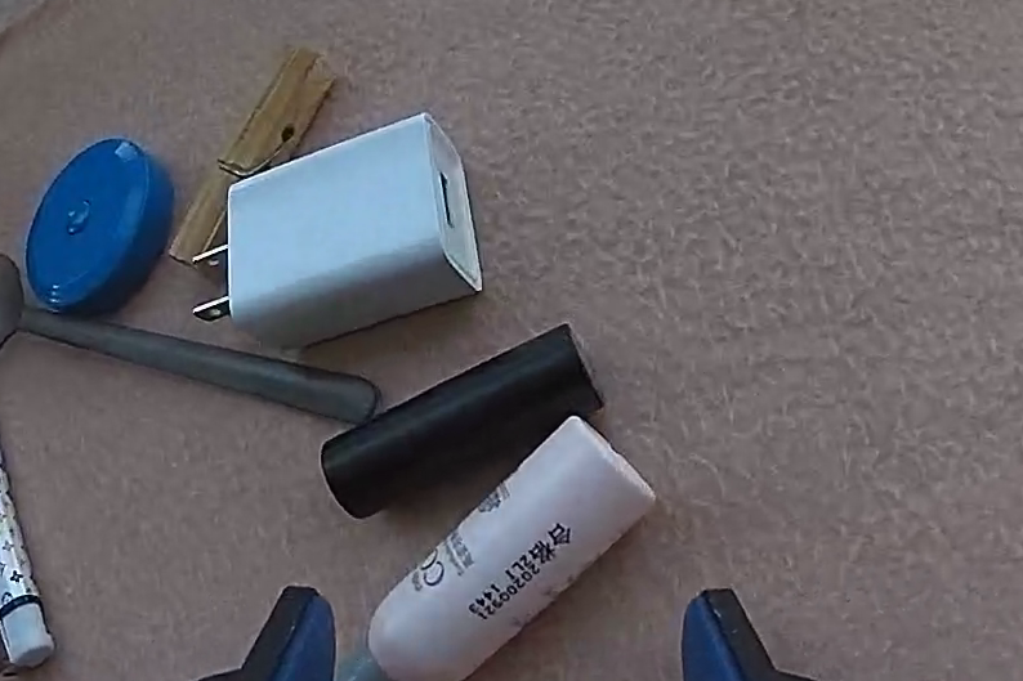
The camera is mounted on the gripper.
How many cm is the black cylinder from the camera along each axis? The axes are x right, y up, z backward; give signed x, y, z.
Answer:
(0.0, -0.1, -14.0)
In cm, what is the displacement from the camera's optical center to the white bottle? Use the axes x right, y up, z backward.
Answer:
(1.0, -1.7, -12.6)
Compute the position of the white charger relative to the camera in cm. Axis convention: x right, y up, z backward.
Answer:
(-2.8, 3.1, -14.6)
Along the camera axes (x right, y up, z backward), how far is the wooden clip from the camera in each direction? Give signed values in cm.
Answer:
(-5.0, 7.4, -17.6)
